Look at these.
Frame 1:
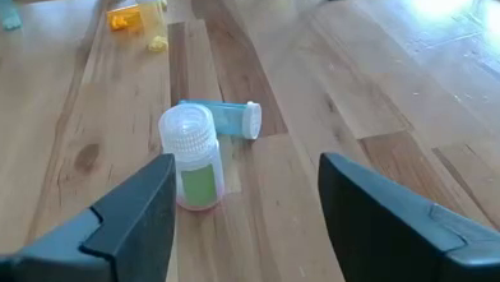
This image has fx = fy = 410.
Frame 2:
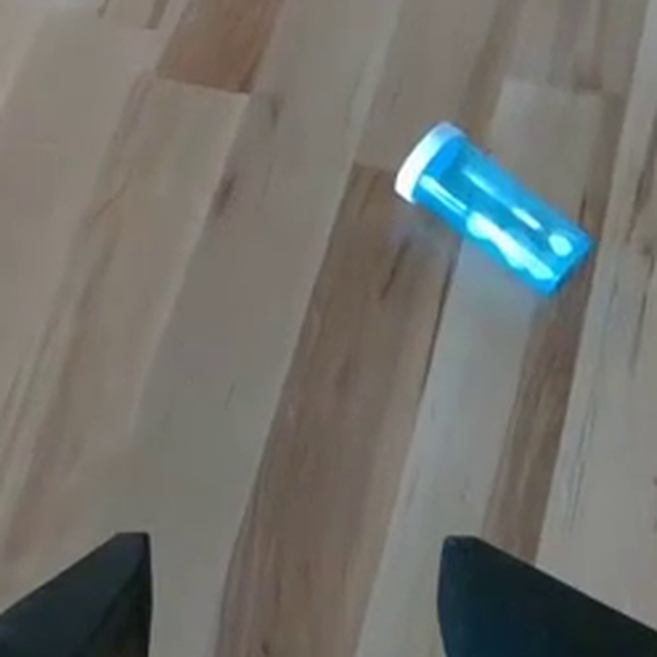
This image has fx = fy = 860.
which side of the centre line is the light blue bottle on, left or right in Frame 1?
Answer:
left
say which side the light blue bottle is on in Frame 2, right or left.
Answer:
right
